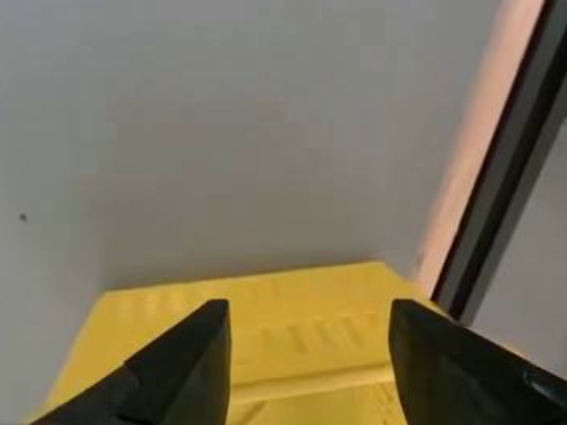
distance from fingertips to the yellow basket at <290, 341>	1.9cm
